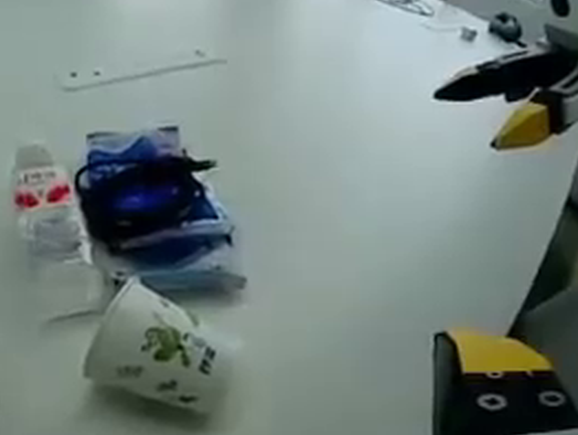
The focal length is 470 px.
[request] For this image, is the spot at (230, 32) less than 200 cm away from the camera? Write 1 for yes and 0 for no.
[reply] 1
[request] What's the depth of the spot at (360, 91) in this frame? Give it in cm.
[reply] 78.0 cm
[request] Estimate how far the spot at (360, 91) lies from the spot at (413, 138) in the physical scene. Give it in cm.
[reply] 15.1 cm
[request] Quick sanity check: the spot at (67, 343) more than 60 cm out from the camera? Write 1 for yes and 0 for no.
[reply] 0
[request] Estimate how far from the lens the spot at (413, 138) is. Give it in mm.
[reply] 686 mm
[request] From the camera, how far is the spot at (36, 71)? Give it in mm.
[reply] 560 mm
